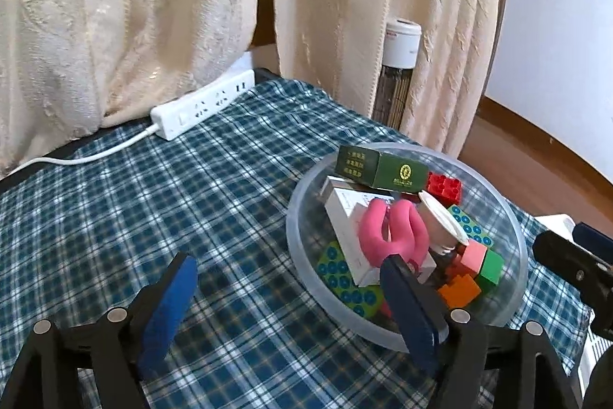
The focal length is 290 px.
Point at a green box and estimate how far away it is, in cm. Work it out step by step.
Location: (369, 167)
Endpoints: (377, 188), (386, 153)
Size in pixels = √((386 - 377)² + (188 - 153)²) = 36 px
True size ≈ 3.0 cm
Distance = focal length × true size / size in pixels = 290 × 3.0 / 36 = 24.2 cm
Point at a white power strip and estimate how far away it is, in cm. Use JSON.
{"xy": [181, 114], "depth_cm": 36.3}
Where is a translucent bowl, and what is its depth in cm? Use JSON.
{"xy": [489, 207], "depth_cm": 25.1}
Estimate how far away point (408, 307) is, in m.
0.08
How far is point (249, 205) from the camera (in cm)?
27.6
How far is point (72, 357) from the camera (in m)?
0.05
